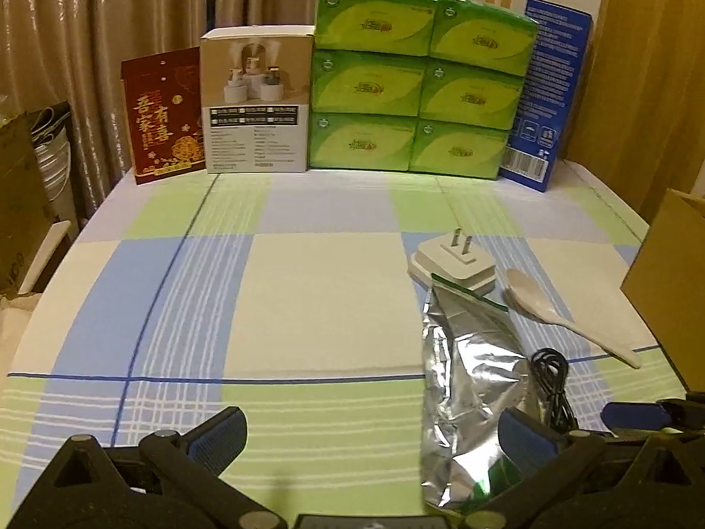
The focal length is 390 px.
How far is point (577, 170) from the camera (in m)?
0.628
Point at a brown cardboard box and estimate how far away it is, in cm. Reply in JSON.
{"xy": [681, 273], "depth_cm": 27.6}
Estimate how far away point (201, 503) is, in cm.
6.4
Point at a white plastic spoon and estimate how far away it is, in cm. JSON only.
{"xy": [526, 292], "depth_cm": 31.6}
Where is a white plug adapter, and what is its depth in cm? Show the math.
Position in the image: (451, 254)
Opposite edges: (413, 253), (494, 265)
Size in pixels = √((494 − 413)² + (265 − 253)²) = 82 px
True size ≈ 7.0 cm
Distance = focal length × true size ÷ size in pixels = 390 × 7.0 ÷ 82 = 33.3 cm
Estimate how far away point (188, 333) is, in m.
0.268
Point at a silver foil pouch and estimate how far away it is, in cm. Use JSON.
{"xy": [477, 371], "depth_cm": 22.5}
